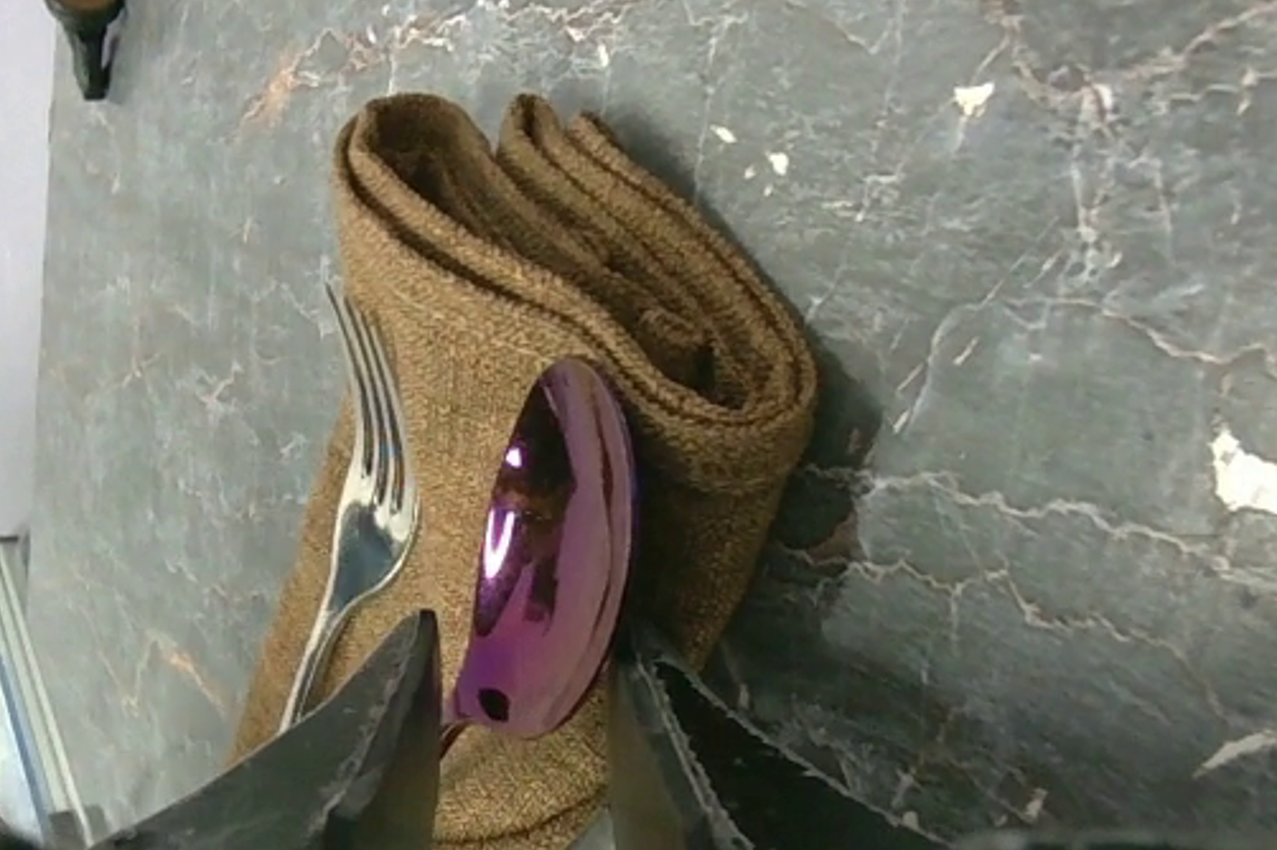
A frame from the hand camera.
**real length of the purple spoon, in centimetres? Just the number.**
4.7

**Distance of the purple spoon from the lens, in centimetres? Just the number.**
13.1

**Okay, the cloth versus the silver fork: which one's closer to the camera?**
cloth

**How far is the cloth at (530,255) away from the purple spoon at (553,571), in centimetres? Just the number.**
4.6

